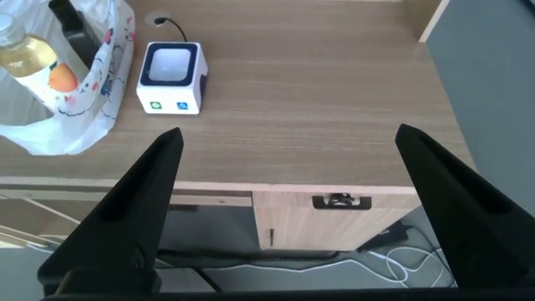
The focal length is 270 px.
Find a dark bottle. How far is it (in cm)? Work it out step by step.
Position in the image: (78, 33)
Edges: (66, 37), (88, 23)
Apparent size = sqrt((88 - 66)^2 + (37 - 23)^2) = 26 px
Actual size ≈ 4.3 cm
Distance = focal length * actual size / apparent size = 270 * 4.3 / 26 = 44.7 cm
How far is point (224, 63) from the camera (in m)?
0.541
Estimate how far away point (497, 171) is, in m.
1.194
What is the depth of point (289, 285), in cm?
102.0
